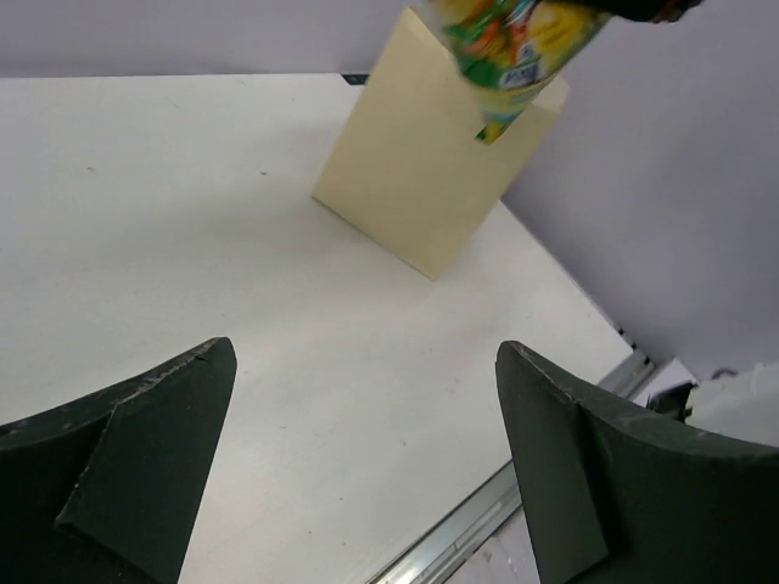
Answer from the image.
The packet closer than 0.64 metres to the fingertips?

Yes.

